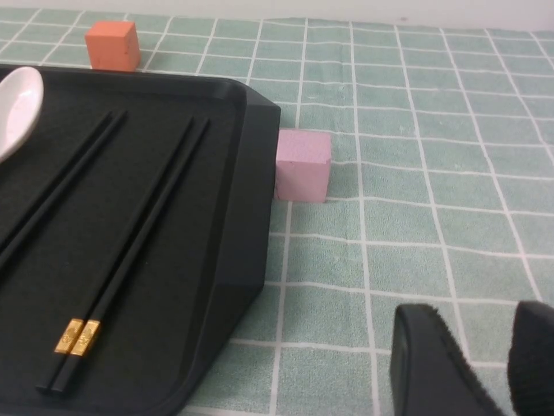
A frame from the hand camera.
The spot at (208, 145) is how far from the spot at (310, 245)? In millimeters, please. 122
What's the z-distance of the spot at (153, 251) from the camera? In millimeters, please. 307
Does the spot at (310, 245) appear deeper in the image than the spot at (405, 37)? No
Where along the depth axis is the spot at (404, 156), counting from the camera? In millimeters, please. 397
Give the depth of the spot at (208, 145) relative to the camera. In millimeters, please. 391
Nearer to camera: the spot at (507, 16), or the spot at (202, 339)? spot at (202, 339)
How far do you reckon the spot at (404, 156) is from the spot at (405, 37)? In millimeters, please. 219
